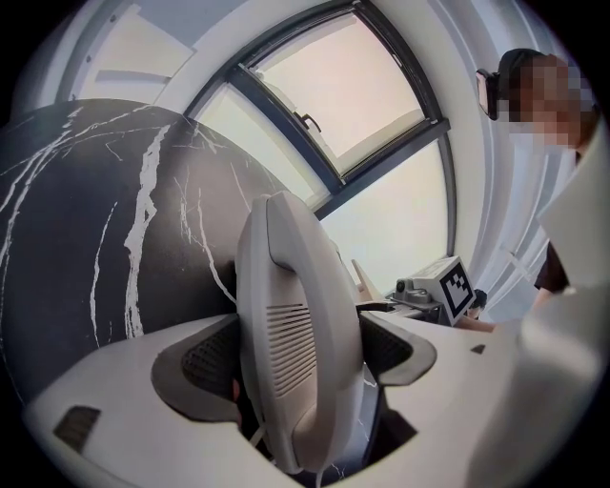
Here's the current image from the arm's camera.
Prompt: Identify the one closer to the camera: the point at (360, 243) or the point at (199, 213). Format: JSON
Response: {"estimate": "point at (199, 213)"}

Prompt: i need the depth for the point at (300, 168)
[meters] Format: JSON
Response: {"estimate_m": 0.701}

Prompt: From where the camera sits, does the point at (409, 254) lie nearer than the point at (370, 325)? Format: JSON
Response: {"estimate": false}

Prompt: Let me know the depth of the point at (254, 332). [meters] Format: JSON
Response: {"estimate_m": 0.085}

